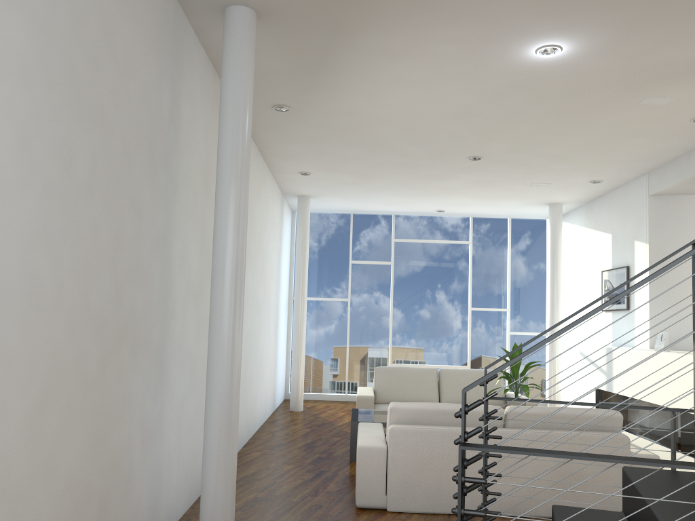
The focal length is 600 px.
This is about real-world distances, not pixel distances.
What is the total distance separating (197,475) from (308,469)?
0.97 metres

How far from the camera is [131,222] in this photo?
2210mm

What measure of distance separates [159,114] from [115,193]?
0.57m

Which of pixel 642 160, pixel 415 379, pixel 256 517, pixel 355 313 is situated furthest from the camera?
pixel 355 313

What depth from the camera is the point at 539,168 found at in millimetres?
5326

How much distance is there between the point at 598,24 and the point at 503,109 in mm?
1141

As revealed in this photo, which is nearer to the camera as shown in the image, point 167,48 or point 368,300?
point 167,48

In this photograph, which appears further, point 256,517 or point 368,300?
point 368,300

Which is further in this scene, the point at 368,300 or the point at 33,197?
the point at 368,300

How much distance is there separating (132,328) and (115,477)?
1.74ft

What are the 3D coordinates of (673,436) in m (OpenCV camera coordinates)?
(1.21, 0.60, 2.24)

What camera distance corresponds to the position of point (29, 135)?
4.95 ft

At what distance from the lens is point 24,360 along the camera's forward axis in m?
1.51

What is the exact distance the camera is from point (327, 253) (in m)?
7.80

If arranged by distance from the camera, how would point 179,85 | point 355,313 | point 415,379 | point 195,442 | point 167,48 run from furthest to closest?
1. point 355,313
2. point 415,379
3. point 195,442
4. point 179,85
5. point 167,48

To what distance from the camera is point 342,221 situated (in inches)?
308

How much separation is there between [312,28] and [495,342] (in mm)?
5611

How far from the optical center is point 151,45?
7.75 ft

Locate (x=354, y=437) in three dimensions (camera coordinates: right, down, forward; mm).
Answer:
(51, 1154, 4313)

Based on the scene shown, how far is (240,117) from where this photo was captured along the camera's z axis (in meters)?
2.68

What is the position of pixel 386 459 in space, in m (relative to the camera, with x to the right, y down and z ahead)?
(0.21, 0.98, 3.21)

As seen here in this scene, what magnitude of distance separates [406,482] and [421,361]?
4555 millimetres

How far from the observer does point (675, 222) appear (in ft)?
17.3
